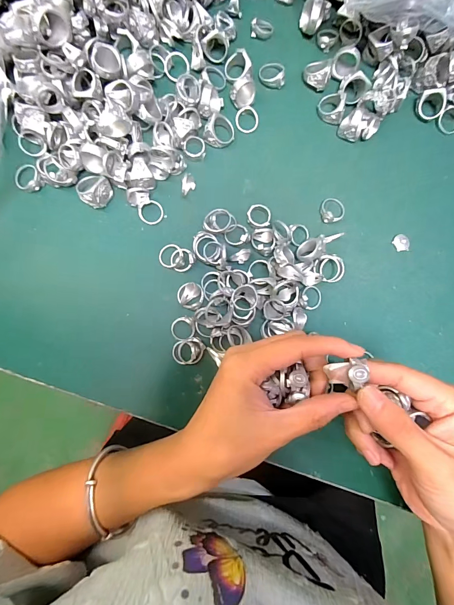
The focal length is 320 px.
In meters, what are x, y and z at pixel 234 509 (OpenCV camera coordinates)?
(0.006, 0.186, 0.291)

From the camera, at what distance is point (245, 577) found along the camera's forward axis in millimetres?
179

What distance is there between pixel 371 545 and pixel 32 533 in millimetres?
345

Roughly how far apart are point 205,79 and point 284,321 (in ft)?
0.776

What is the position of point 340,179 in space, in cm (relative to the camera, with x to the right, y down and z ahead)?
(11.0, -11.9, 31.3)

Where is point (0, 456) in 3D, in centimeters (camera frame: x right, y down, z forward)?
(-65.5, 44.6, 93.5)

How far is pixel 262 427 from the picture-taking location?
0.617ft

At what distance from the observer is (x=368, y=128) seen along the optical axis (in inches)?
12.39

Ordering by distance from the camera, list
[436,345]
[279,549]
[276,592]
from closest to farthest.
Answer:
[276,592] → [279,549] → [436,345]

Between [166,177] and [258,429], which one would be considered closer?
[258,429]

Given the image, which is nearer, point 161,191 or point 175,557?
point 175,557

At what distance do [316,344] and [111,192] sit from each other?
223 millimetres

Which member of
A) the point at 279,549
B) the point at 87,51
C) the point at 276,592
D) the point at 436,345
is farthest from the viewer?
the point at 436,345

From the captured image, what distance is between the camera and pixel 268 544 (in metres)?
0.246

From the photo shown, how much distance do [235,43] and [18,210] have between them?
26.0 centimetres

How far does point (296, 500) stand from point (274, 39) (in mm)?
485

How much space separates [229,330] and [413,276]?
186 mm

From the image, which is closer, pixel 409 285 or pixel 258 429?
pixel 258 429

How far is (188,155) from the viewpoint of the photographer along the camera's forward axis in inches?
11.73

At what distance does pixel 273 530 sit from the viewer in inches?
10.91

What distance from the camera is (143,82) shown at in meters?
0.285

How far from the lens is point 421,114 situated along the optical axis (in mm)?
324

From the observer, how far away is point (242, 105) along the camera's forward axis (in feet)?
1.009
